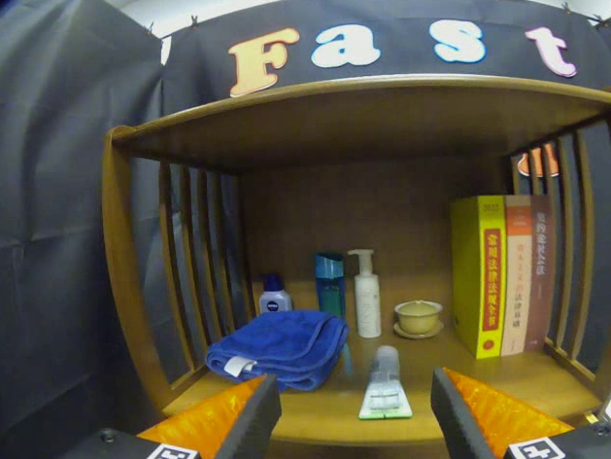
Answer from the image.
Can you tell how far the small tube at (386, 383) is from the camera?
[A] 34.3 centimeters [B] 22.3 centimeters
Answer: A
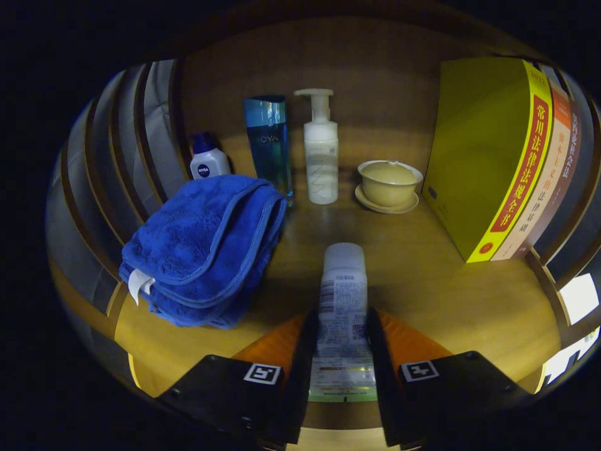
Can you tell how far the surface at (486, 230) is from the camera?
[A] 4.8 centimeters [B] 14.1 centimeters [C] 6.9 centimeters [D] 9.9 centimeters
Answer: B
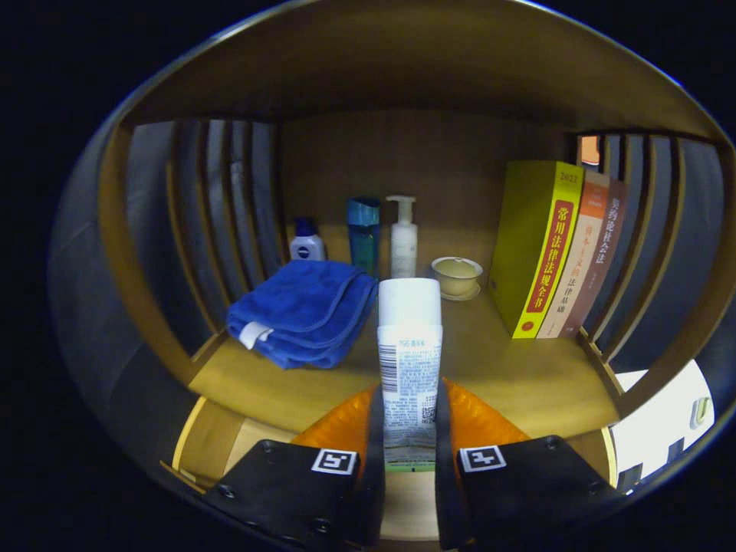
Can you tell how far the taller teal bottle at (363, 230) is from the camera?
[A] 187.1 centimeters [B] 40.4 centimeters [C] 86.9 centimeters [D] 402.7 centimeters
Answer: B
